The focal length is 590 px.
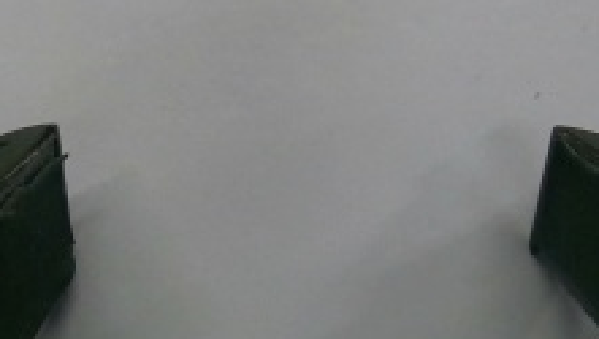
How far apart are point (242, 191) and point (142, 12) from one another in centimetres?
4.5

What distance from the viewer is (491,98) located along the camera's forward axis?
0.384 feet

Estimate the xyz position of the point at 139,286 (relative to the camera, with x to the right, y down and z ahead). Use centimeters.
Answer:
(-2.7, 1.9, 9.7)

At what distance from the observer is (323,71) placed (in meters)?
0.12

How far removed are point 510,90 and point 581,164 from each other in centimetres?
3.9

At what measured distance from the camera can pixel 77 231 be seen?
0.10 meters

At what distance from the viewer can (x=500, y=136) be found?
0.373ft

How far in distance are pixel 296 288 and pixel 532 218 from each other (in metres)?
0.04

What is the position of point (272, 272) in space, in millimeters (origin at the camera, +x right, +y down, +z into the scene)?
(-5, 17, 99)

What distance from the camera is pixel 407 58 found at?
0.12 meters

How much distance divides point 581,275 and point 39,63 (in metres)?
0.10

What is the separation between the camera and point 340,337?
96 mm

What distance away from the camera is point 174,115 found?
0.361 feet

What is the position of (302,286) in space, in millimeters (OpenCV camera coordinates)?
(0, 20, 99)

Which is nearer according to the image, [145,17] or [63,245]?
[63,245]

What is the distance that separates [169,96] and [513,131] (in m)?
0.07

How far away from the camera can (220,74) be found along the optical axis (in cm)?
11.5

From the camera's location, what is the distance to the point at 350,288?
0.10 meters

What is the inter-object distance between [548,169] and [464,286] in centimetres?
2.5
